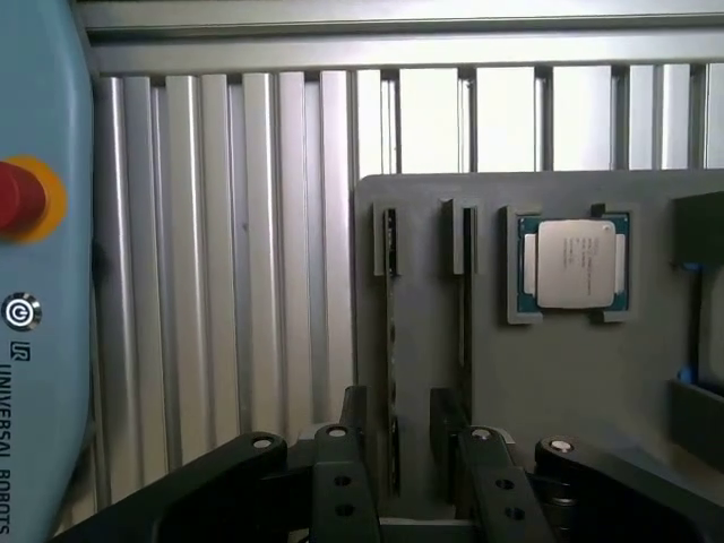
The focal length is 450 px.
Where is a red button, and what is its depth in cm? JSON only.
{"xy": [22, 198], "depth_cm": 17.7}
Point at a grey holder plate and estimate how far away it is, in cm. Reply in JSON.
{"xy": [565, 375], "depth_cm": 22.8}
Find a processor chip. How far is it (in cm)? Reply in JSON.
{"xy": [571, 263], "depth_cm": 21.1}
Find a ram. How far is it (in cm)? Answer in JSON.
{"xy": [390, 339], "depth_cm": 20.8}
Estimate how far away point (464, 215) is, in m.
0.206
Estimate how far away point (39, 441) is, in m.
0.201
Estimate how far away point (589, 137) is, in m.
0.231
